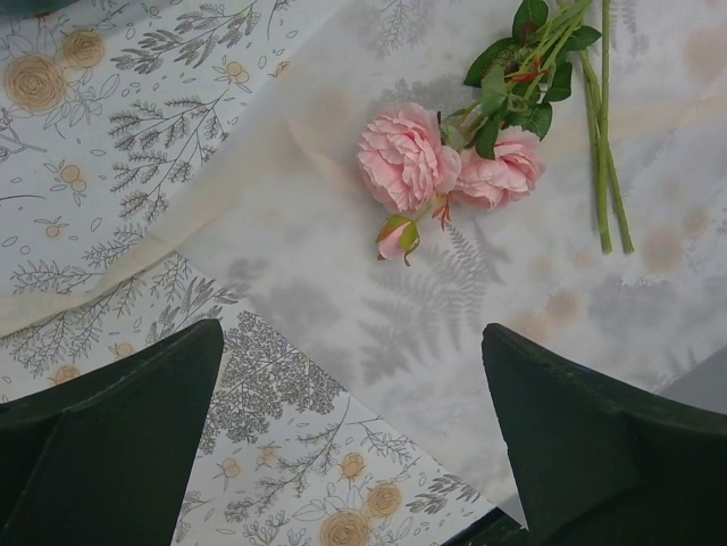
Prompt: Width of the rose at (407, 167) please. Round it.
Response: Looks like 6 centimeters.

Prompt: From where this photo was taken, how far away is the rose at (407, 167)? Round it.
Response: Approximately 29 centimeters.

